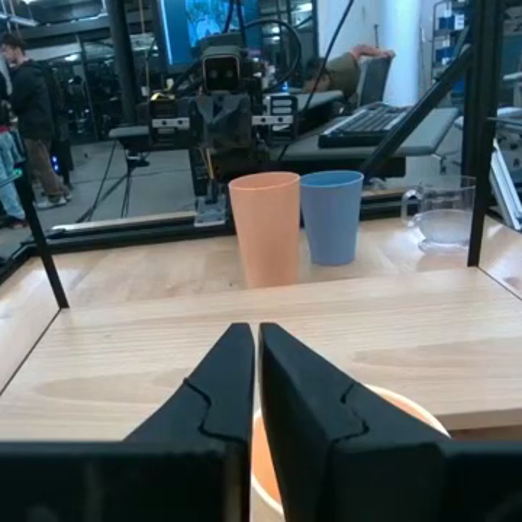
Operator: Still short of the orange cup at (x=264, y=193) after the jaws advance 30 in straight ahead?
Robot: No.
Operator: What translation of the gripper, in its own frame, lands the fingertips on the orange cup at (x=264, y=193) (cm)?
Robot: right by 4.2, down by 4.0 and forward by 38.5
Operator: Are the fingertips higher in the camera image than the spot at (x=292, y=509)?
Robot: Yes.
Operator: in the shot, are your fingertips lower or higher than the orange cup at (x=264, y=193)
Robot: Lower.
